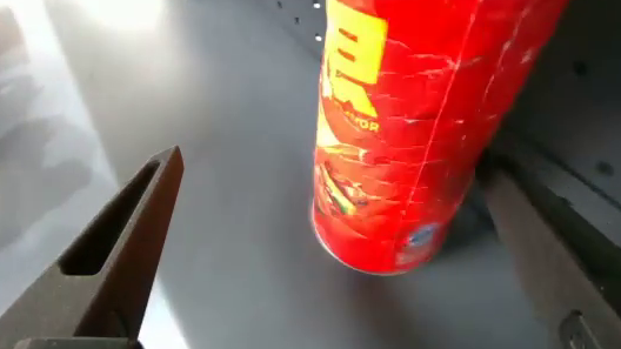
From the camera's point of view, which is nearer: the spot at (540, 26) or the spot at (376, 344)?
The spot at (540, 26).

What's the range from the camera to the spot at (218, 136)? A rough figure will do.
0.26 metres.

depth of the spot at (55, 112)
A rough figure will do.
0.28 metres.

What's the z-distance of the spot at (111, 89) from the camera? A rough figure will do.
0.30 metres.

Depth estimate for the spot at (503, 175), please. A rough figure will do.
0.11 metres.

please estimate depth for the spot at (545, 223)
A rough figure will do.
0.09 metres.

